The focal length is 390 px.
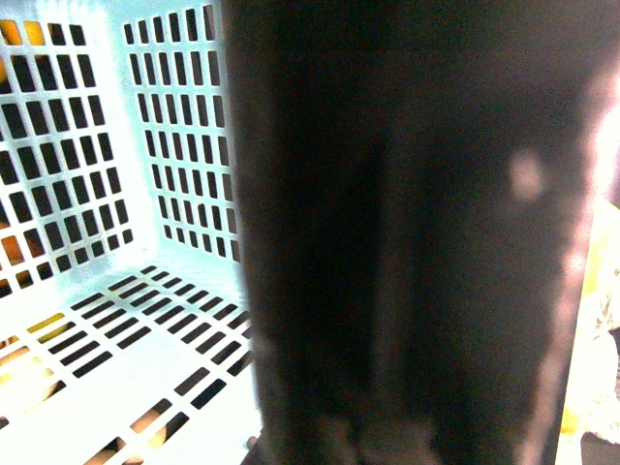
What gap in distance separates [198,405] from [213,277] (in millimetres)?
123

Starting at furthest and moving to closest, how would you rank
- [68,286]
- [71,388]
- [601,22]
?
[68,286], [71,388], [601,22]

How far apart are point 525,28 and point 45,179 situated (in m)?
0.299

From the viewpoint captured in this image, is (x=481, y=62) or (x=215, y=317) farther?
(x=215, y=317)

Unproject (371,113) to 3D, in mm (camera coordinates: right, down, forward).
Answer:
(17, -34, 105)

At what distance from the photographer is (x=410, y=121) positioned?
4.08 inches

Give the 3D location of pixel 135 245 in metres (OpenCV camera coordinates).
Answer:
(-0.156, 0.007, 0.343)

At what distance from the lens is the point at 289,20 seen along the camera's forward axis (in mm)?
104

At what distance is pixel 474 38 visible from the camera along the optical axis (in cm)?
9.5

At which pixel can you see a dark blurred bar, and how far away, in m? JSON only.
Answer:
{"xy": [407, 233], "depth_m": 0.113}

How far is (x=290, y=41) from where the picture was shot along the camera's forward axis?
0.345 ft

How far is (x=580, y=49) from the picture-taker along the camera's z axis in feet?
0.310

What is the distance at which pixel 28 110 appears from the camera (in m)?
0.256

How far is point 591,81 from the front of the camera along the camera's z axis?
0.097m

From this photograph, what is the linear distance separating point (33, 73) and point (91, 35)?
4.9 cm

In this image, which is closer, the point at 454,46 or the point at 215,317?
the point at 454,46

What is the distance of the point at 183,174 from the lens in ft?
1.004

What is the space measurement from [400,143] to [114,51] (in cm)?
26.5
